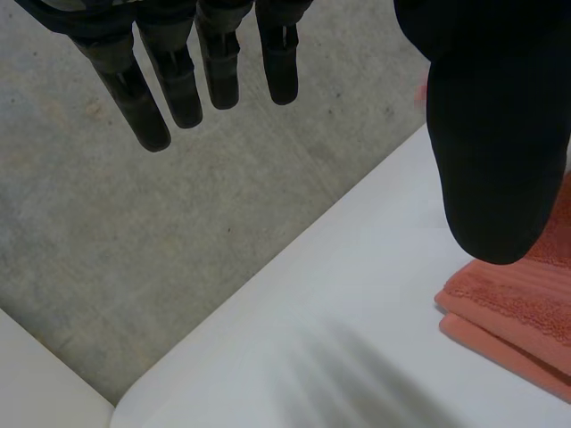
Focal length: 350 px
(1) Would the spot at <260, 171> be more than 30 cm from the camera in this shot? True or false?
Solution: True
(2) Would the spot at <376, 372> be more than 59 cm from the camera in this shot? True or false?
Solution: False
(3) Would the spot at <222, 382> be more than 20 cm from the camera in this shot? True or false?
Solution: True
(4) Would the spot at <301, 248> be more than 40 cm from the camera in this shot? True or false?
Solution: True
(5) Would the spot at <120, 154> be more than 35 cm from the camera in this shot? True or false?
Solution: True
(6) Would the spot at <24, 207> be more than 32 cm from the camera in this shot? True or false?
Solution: True
